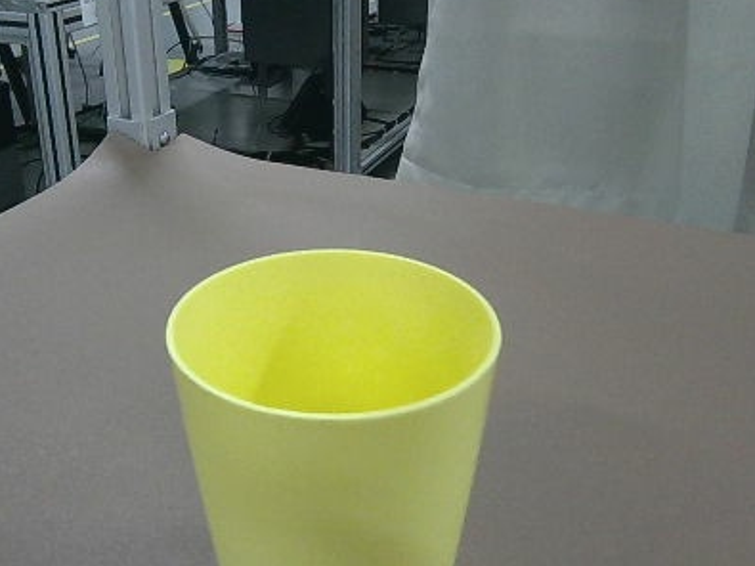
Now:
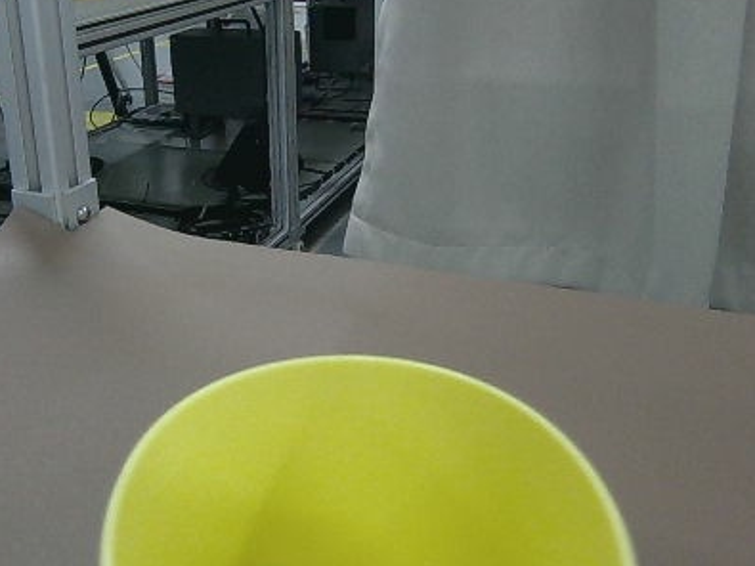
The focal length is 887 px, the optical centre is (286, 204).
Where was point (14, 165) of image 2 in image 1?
[109, 95]
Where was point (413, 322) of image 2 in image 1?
[426, 226]
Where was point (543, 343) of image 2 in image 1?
[527, 244]
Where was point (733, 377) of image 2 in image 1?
[672, 271]
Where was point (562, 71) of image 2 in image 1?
[603, 26]
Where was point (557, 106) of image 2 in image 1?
[596, 58]
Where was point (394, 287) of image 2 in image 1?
[414, 201]
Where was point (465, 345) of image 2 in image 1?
[464, 243]
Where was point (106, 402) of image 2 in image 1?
[182, 274]
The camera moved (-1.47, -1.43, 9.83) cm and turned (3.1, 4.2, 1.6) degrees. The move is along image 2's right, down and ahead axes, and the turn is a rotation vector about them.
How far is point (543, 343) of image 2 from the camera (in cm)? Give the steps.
Same point in image 1: (527, 244)
Lens distortion: small
With the camera's turn undone = (527, 244) rotated by (-3.1, -4.2, -1.6) degrees = (461, 285)
Parallax in x = 461 - 543 = -82 px
Pixels from centre = 461 - 286 = 175 px
Depth = (focal length × move right - pixels from centre × move ahead) / parallax = (887 × (-1.47) - 175 × 9.83) / (-82) = (-1303.89 - 1720.25) / (-82) = -3024.14 / (-82) = 36.9 cm
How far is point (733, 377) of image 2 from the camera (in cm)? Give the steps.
Same point in image 1: (672, 271)
Lens distortion: small
With the camera's turn undone = (672, 271) rotated by (-3.1, -4.2, -1.6) degrees = (601, 307)
Parallax in x = 601 - 733 = -132 px
Pixels from centre = 601 - 286 = 315 px
Depth = (focal length × move right - pixels from centre × move ahead) / parallax = (887 × (-1.47) - 315 × 9.83) / (-132) = (-1303.89 - 3096.45) / (-132) = -4400.34 / (-132) = 33.3 cm
